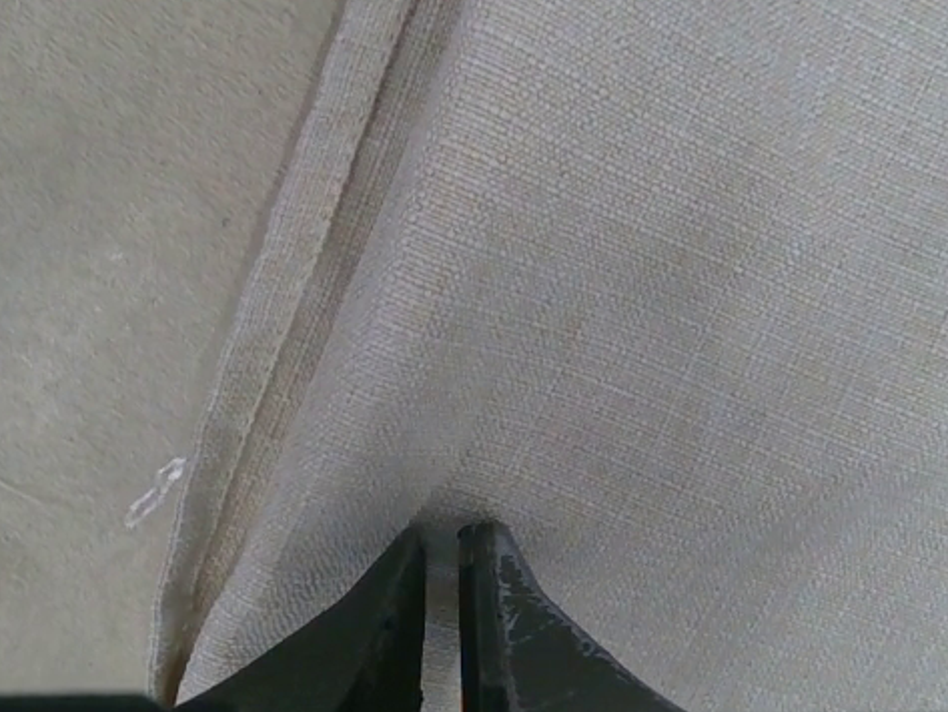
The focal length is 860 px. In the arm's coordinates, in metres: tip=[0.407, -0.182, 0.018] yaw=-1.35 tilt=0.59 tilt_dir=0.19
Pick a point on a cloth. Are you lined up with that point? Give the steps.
Cloth: pixel (796, 267)
Going straight down, the gripper lands at: (455, 531)
Gap right in the picture: about 0.056 m
Gap up in the picture: about 0.046 m
Picture right, in the arm's axes = (cos(yaw), sin(yaw)) = (cos(-1.35), sin(-1.35)) = (0.219, -0.976)
Picture up, in the arm's axes = (-sin(yaw), cos(yaw)) = (0.976, 0.219)
Move = gap right * picture right + gap up * picture up = 0.056 * (0.219, -0.976) + 0.046 * (0.976, 0.219) = (0.057, -0.045) m
New position = tip + move = (0.407, -0.182) + (0.057, -0.045) = (0.464, -0.227) m
Length of the move = sqrt(0.057^2 + (-0.045)^2) = 0.073 m
Lined up (within 0.02 m)? 0.073 >= 0.02, so no
